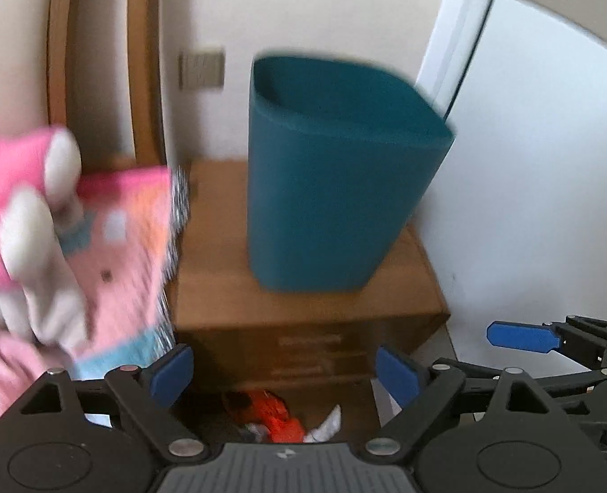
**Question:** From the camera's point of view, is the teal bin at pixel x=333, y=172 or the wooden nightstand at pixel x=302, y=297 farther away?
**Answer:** the wooden nightstand

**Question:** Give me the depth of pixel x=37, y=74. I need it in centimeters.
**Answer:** 36 centimeters

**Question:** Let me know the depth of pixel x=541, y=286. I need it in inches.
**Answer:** 17 inches

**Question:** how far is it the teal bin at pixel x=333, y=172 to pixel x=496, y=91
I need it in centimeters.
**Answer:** 42 centimeters

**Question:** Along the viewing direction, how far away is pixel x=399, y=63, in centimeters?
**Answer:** 61 centimeters

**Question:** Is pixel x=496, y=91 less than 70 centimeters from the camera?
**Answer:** yes

